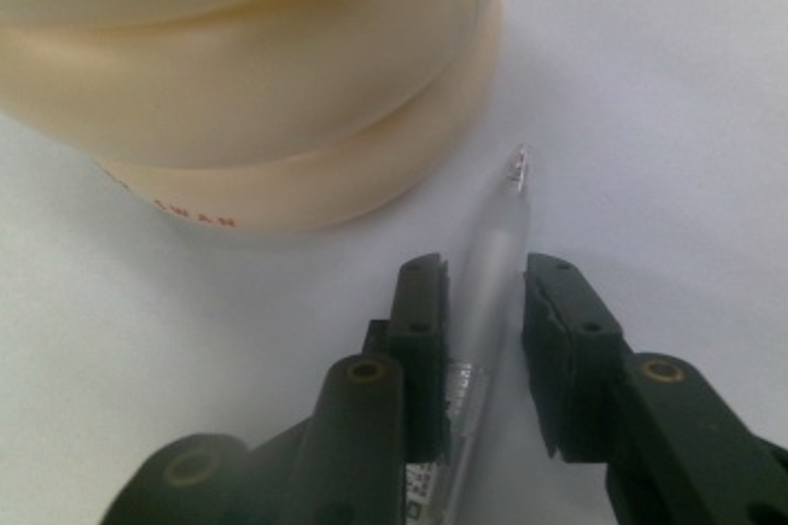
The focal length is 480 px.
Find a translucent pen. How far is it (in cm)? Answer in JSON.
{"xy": [488, 283], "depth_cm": 10.4}
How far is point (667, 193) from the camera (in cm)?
11.8
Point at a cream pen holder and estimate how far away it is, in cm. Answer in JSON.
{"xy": [268, 113], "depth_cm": 6.8}
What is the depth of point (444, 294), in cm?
10.3
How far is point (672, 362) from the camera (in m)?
0.07
